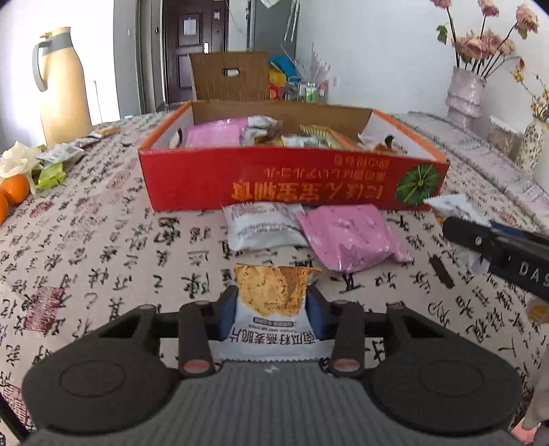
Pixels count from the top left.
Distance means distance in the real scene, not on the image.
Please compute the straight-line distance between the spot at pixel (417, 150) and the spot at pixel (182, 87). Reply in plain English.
Measured point to point, the spot at pixel (417, 150) and the spot at pixel (182, 87) are 186.5 inches apart.
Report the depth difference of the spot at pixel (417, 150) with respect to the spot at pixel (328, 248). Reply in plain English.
From the camera, the spot at pixel (417, 150) is more distant than the spot at pixel (328, 248) by 3.6 inches.
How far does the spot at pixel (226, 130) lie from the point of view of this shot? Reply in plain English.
The distance from the camera to the spot at pixel (226, 130) comes out to 10.4 inches.
